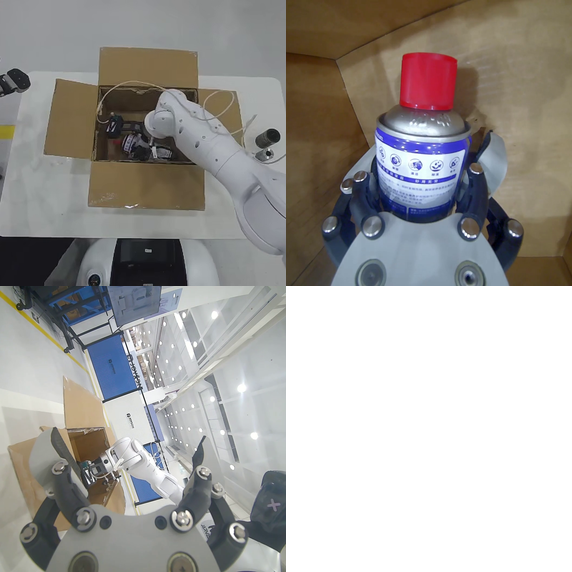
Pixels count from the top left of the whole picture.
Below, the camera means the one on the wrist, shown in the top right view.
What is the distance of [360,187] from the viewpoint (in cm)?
7.8

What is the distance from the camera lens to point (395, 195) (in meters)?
0.075

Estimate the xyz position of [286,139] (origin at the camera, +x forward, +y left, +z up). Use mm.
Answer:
(76, 93, 2)

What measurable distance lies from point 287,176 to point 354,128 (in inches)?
2.66

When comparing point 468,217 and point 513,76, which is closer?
point 468,217

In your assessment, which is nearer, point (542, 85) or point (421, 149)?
point (421, 149)

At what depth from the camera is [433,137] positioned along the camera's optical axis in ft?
0.202

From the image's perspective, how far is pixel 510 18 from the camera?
0.243 feet

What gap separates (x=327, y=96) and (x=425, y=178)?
110 mm

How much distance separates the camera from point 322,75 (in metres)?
0.101

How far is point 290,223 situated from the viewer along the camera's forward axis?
2.91 inches

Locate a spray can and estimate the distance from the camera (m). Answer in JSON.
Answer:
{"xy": [423, 152], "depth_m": 0.062}

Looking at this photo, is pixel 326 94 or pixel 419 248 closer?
pixel 419 248

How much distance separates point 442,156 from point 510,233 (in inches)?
2.16

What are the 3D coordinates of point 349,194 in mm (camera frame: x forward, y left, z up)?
(82, 51, -34)

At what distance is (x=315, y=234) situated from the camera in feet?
0.287

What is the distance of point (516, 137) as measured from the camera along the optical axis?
10.6 cm

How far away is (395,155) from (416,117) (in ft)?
0.072
